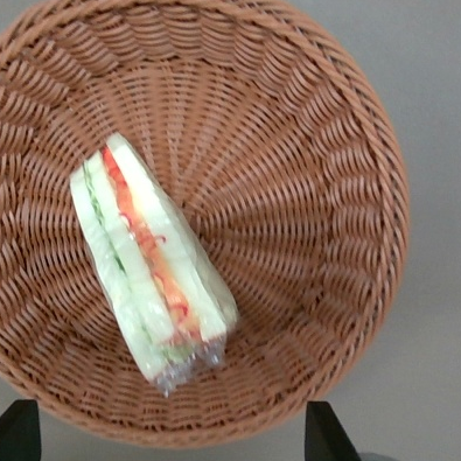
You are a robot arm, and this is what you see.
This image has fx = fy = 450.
can u tell if the sandwich is left or right of gripper
A. right
B. left
B.
Under 12 cm from my fingertips to the basket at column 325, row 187?
A. No
B. Yes
A.
Need depth of the sandwich from the camera.
A. 14 cm
B. 8 cm
C. 24 cm
C.
